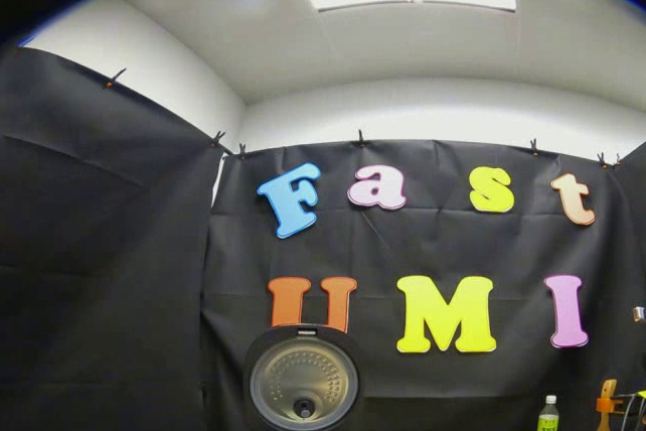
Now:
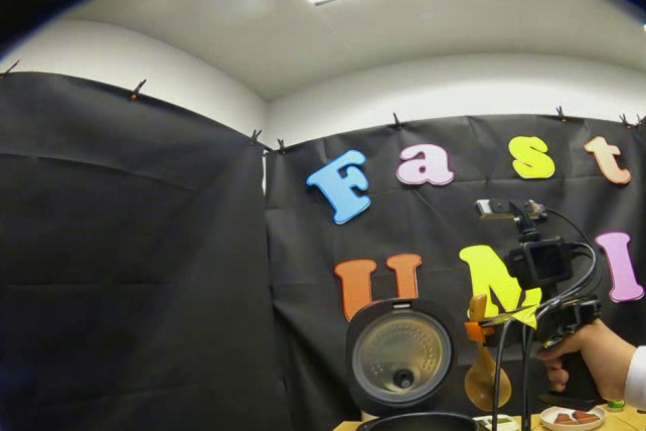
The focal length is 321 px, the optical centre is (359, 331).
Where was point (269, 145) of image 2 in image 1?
[230, 149]
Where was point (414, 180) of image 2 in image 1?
[364, 201]
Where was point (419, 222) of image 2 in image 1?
[361, 245]
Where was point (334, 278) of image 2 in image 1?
[266, 293]
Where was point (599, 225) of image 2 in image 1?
[549, 266]
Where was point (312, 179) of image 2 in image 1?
[263, 189]
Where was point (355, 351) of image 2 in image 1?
[254, 374]
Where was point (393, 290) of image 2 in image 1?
[324, 312]
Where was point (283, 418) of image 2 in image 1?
[198, 428]
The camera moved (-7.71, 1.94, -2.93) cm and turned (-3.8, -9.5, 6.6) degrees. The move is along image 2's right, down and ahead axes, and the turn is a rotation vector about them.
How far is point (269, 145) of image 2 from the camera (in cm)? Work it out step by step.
Same point in image 1: (230, 149)
Lens distortion: too large to triangulate
Depth by eye ~ 122.0 cm
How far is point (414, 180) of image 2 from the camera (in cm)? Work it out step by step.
Same point in image 1: (364, 201)
Lens distortion: too large to triangulate
Depth by eye ~ 108.7 cm
